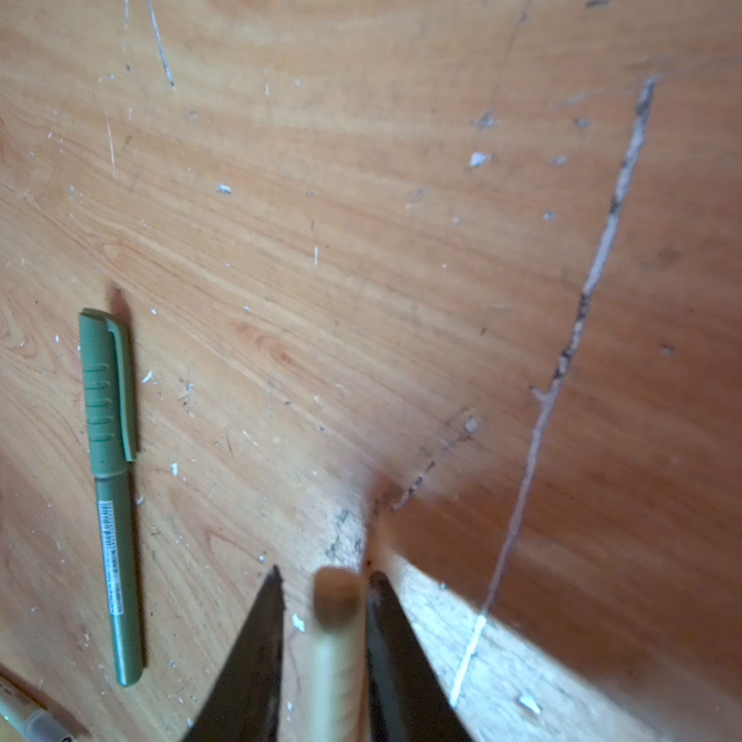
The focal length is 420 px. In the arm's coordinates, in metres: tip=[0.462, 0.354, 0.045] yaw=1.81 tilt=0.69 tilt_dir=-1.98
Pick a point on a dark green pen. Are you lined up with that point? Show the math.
Dark green pen: at (106, 349)
Spot straight below the gripper: (322, 595)
Error right in the picture ≈ -0.099 m
Error up in the picture ≈ 0.050 m
Picture right, in the arm's axes = (cos(yaw), sin(yaw)) = (cos(1.81), sin(1.81)) = (-0.237, 0.972)
Picture up, in the arm's axes = (-sin(yaw), cos(yaw)) = (-0.972, -0.237)
Move = error right × picture right + error up × picture up = -0.099 × (-0.237, 0.972) + 0.050 × (-0.972, -0.237) = (-0.025, -0.108) m
Target = tip + move = (0.462, 0.354) + (-0.025, -0.108) = (0.437, 0.246) m
Distance to move = √((-0.025)² + (-0.108)²) = 0.111 m
Lined up (within 0.02 m)? 0.111 ≥ 0.02, so no
